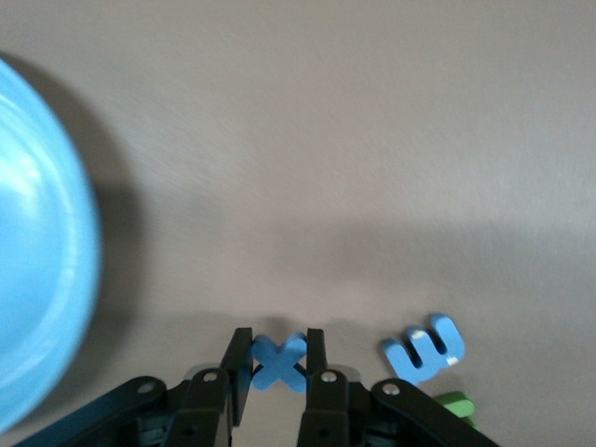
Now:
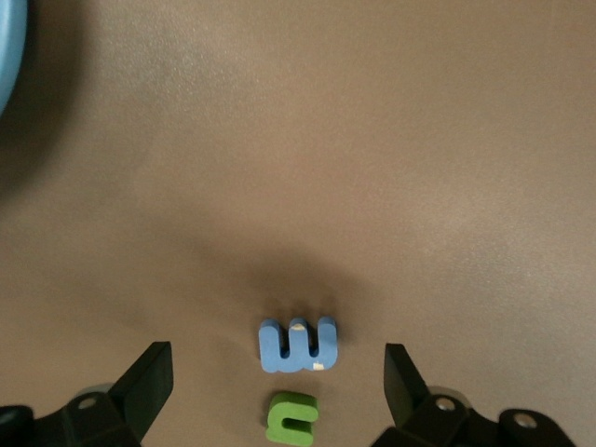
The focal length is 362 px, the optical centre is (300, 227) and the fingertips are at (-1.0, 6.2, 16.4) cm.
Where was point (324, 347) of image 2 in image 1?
[449, 341]
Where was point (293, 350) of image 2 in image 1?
[423, 357]
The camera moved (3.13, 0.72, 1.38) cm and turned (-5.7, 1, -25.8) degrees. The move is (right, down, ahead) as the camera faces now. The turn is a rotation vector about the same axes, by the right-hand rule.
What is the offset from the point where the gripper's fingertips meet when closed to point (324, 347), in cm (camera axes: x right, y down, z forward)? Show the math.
Match in image 1: (449, 341)
Lens distortion: small
Without the rotation = (449, 341) rotated by (5.7, -1, 25.8) degrees = (383, 353)
Shift in x = 383 − 324 = 59 px
Pixels from centre = 383 − 300 = 83 px
Depth = (focal length × move right − pixels from centre × move ahead) ÷ shift = (362 × 3.13 − 83 × 1.38) ÷ 59 = (1133.06 − 114.54) ÷ 59 = 1018.52 ÷ 59 = 17.3 cm
Right of the camera = (x − centre x) × depth ÷ focal length = (324 − 300) × 17.3 ÷ 362 = 1.1 cm
Down from the camera = (y − centre y) × depth ÷ focal length = (347 − 227) × 17.3 ÷ 362 = 5.7 cm
From the fingertips = (right, down, depth) − fingertips = (1.1, 5.7, 17.3) − (-1.0, 6.2, 16.4) = (2.1, -0.5, 0.9) cm
Between the fingers? maybe
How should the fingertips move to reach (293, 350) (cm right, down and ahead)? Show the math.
Match in image 1: (423, 357)
Lens distortion: small
Without the rotation = (423, 357) rotated by (5.7, -1, 25.8) degrees = (354, 355)
Shift in x = 354 − 293 = 61 px
Pixels from centre = 354 − 300 = 54 px
Depth = (focal length × move right − pixels from centre × move ahead) ÷ shift = (362 × 3.13 − 54 × 1.38) ÷ 61 = (1133.06 − 74.52) ÷ 61 = 1058.54 ÷ 61 = 17.4 cm
Right of the camera = (x − centre x) × depth ÷ focal length = (293 − 300) × 17.4 ÷ 362 = -0.3 cm
Down from the camera = (y − centre y) × depth ÷ focal length = (350 − 227) × 17.4 ÷ 362 = 5.9 cm
From the fingertips = (right, down, depth) − fingertips = (-0.3, 5.9, 17.4) − (-1.0, 6.2, 16.4) = (0.7, -0.3, 1.0) cm
Between the fingers? maybe
